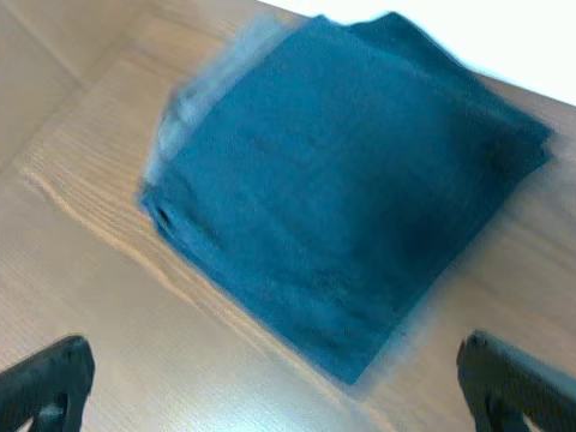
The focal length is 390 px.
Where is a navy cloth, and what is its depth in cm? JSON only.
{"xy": [352, 162], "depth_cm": 34.0}
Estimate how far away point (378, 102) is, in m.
0.344
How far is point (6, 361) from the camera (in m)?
0.378
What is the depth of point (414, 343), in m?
0.319
